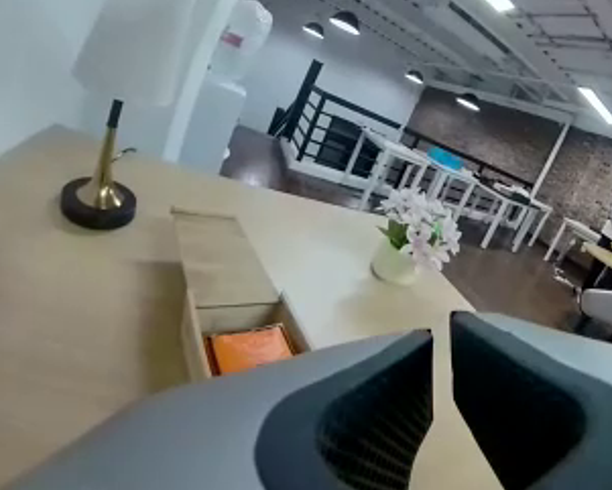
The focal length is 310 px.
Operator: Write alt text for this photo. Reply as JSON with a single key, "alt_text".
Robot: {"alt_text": "Wrist-camera view of a light wooden tabletop with a lamp, a pot of pale flowers and a wooden box, in a large room with white tables behind"}
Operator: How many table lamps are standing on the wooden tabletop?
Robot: There is one table lamp on the tabletop.
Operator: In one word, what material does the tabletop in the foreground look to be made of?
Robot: Wood
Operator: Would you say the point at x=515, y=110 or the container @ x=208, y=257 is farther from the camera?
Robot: point at x=515, y=110
